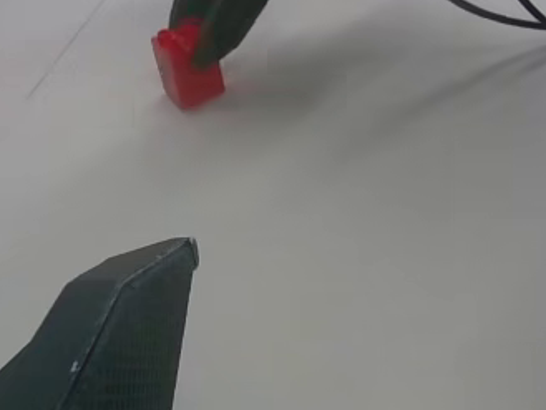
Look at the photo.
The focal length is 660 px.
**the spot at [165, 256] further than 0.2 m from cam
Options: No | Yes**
No

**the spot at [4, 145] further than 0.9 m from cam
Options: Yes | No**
No

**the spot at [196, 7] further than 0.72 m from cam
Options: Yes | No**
No

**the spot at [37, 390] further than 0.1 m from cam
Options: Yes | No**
No

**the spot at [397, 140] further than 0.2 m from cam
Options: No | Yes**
Yes

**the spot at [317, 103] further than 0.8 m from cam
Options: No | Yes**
No

